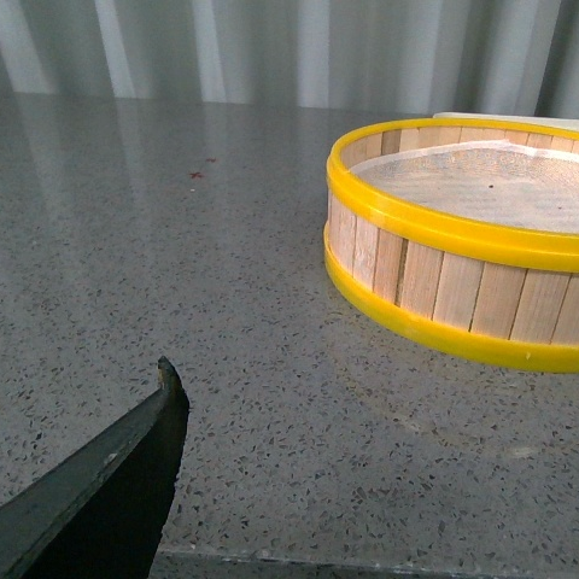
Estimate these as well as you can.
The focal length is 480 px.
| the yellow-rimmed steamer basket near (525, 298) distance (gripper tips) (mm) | 127 |
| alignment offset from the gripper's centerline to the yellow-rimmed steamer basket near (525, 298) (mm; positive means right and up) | 70, -34 |
